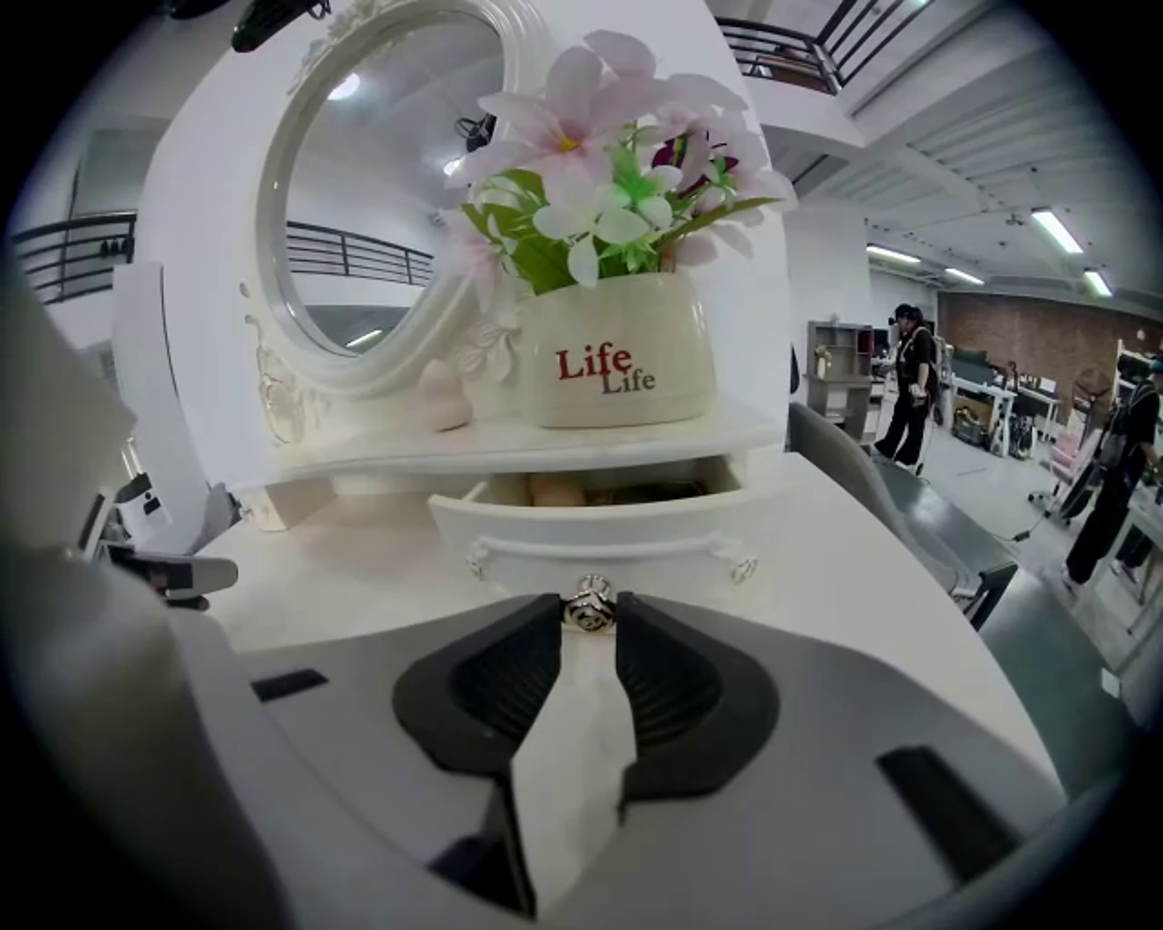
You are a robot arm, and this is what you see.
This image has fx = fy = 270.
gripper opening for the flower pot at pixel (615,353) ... 2.9 inches
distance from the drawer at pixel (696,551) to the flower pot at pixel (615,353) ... 3.9 inches
